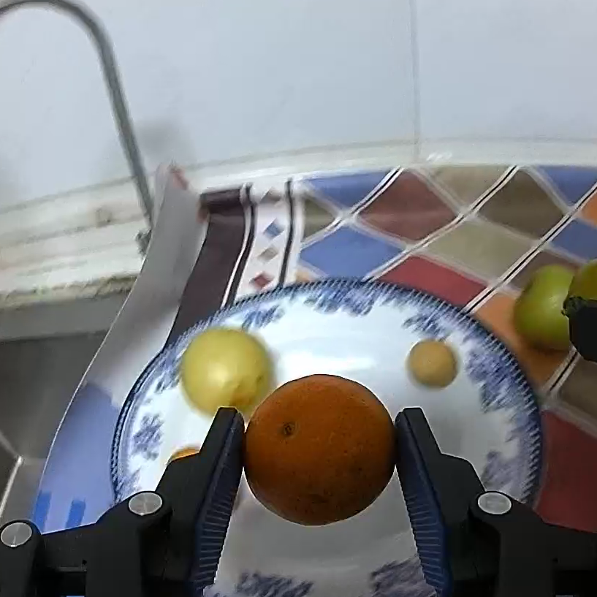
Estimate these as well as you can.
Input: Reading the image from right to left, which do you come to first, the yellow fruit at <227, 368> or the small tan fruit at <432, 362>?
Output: the small tan fruit
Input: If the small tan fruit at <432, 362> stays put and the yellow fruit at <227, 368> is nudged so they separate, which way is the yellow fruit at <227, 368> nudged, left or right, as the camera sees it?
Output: left
